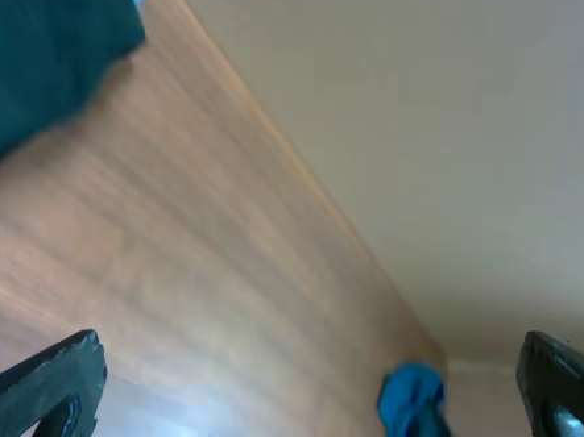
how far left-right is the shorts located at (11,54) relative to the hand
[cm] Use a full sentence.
Taken left-right from the claw, the shorts located at (11,54) is located 18.4 centimetres left.
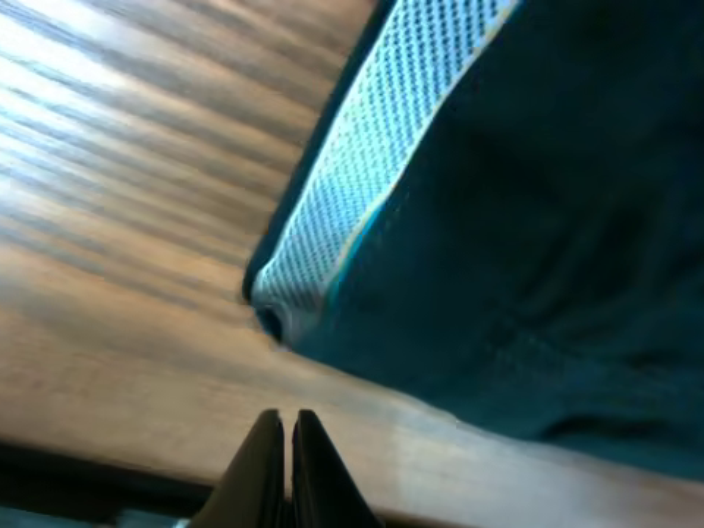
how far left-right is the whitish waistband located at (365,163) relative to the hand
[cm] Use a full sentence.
Taken left-right from the claw, the whitish waistband located at (365,163) is located 1.7 centimetres right.
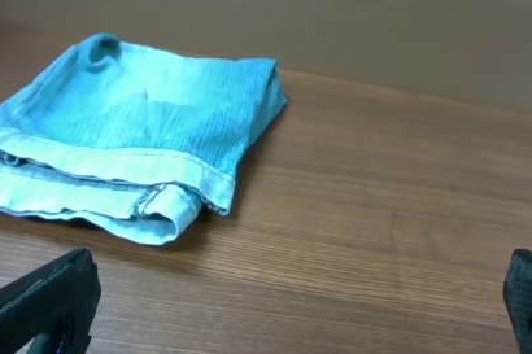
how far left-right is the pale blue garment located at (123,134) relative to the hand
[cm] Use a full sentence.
Taken left-right from the claw, the pale blue garment located at (123,134) is located 15.4 centimetres left.
